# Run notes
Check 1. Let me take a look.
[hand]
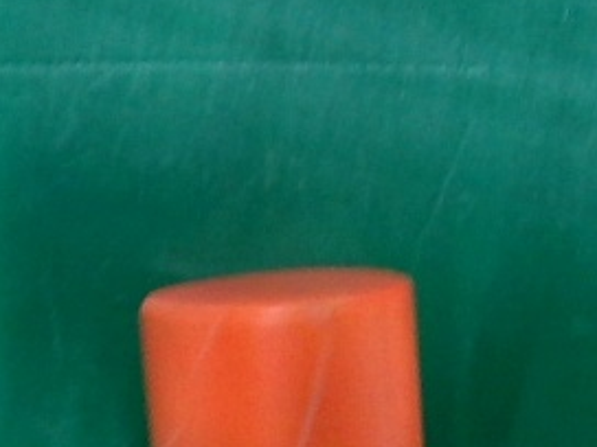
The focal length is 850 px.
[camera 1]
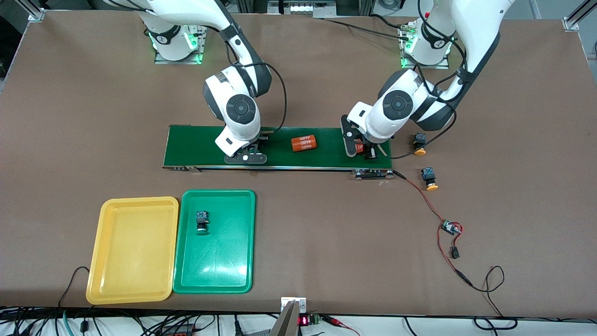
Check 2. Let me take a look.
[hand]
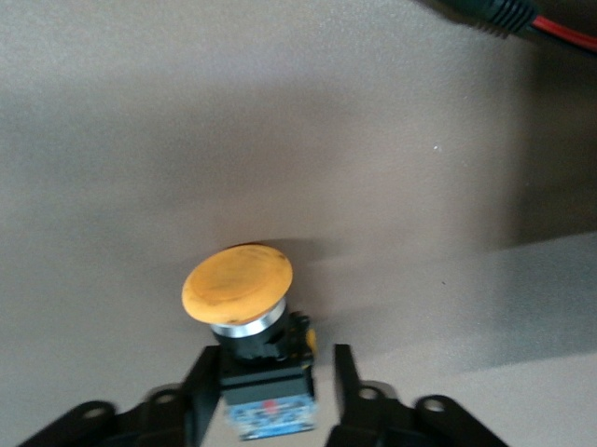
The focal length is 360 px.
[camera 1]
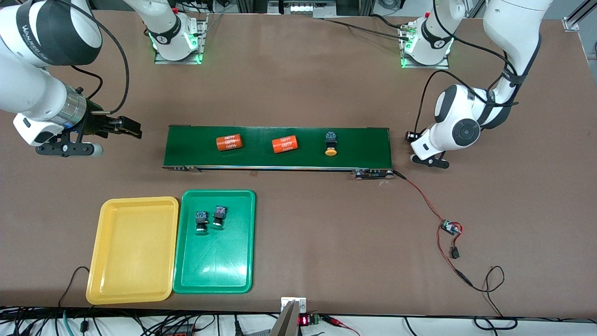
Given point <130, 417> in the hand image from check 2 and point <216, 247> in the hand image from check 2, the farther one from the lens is point <216, 247> in the hand image from check 2.
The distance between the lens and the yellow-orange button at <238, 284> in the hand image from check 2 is 124 mm.
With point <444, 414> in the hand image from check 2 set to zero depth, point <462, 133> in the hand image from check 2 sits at 26 mm.
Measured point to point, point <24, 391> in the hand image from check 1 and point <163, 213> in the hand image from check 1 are 43 mm apart.
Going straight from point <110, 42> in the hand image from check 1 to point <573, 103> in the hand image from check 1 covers 88 mm.
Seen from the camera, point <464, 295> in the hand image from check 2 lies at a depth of 161 mm.
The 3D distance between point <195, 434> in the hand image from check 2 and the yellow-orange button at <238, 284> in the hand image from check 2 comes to 54 mm.
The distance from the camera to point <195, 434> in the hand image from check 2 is 123 mm.
